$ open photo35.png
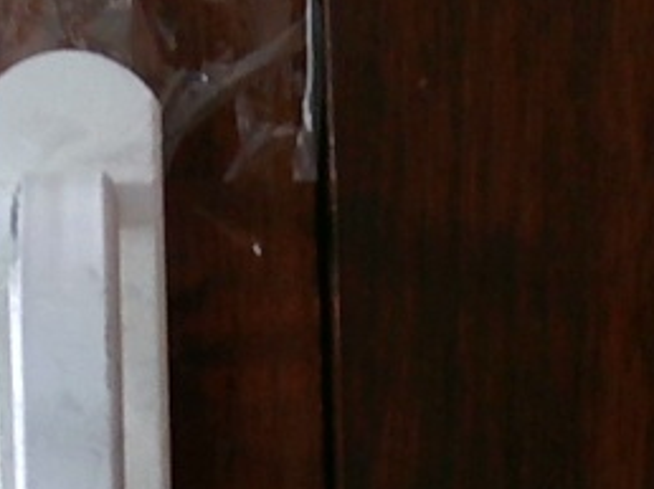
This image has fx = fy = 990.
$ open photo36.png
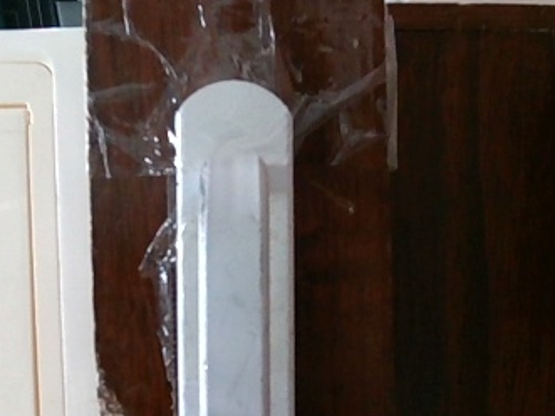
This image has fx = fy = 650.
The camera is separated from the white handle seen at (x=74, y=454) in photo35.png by 13.3 cm.
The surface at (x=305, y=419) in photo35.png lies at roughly 17.1 cm from the camera.
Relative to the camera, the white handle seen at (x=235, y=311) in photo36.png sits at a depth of 13.1 cm.
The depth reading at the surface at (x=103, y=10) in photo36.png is 16.9 cm.
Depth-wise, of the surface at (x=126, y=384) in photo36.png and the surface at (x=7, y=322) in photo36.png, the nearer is the surface at (x=126, y=384) in photo36.png.
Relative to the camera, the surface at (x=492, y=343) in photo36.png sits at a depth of 28.5 cm.
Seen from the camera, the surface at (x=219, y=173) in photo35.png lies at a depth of 17.0 cm.
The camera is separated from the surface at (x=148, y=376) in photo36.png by 16.6 cm.
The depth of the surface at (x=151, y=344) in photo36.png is 16.7 cm.
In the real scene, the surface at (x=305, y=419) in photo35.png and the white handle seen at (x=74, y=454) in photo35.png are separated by 4.9 cm, point to point.
